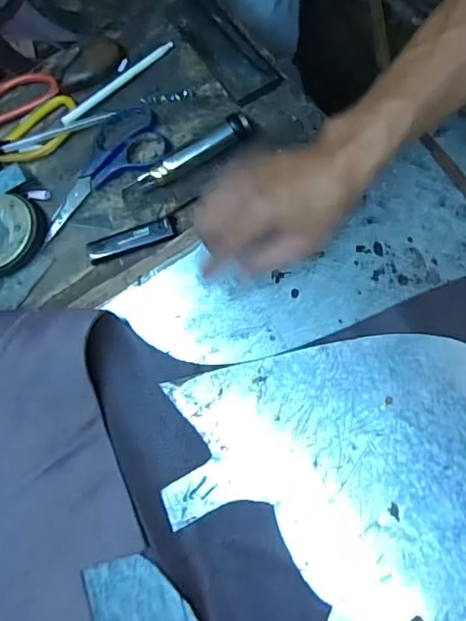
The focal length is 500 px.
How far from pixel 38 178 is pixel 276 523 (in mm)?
380

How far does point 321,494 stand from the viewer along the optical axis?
40.5cm

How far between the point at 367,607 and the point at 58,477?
0.811ft

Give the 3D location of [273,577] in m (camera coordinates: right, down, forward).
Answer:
(0.034, 0.190, 0.405)

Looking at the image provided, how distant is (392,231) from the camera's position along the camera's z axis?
0.42m

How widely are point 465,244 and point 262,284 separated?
182mm

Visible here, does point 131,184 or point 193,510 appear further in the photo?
point 131,184

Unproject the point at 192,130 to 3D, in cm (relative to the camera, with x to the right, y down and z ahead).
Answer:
(-4.2, -18.6, 49.7)

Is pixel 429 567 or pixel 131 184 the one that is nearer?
pixel 429 567

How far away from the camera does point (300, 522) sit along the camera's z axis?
0.41m

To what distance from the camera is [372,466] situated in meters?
0.40

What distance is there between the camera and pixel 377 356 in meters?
0.41

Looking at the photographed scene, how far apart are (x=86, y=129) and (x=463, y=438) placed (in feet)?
1.48

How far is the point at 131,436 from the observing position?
0.43 m

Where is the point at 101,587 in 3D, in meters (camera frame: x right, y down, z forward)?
(-0.090, 0.194, 0.423)

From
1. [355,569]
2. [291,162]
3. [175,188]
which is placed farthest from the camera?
[175,188]

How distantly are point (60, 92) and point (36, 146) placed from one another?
0.06 m

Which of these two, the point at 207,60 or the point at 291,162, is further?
the point at 207,60

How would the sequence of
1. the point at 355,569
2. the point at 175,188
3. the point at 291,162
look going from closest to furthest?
the point at 291,162 → the point at 355,569 → the point at 175,188

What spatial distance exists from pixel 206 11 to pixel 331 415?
0.44 meters

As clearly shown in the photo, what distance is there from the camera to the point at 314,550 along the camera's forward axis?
40.3 cm

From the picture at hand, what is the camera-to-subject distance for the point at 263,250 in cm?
37.0

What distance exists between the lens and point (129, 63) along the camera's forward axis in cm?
51.8
